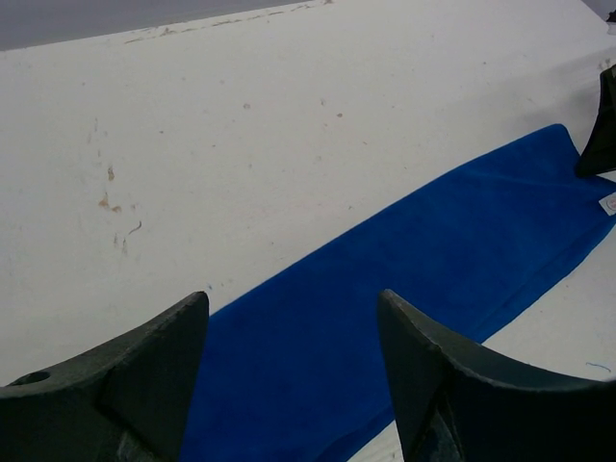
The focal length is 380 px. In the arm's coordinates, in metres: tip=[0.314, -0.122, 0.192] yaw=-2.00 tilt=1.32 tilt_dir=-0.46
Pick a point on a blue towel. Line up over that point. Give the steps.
Blue towel: at (472, 247)
Where the gripper would land: (277, 363)
Gap right in the image ≈ 0.191 m
Gap up in the image ≈ 0.113 m
Image right, in the arm's axes = (cos(yaw), sin(yaw)) = (cos(-2.00), sin(-2.00)) = (-0.416, -0.909)
Image up, in the arm's axes = (-sin(yaw), cos(yaw)) = (0.909, -0.416)
Move = gap right × image right + gap up × image up = 0.191 × (-0.416, -0.909) + 0.113 × (0.909, -0.416) = (0.023, -0.221) m
New position = tip + move = (0.314, -0.122) + (0.023, -0.221) = (0.337, -0.343) m
Distance to move = √(0.023² + (-0.221)²) = 0.222 m
Lined up to begin with (within 0.02 m)? 0.222 ≥ 0.02, so no
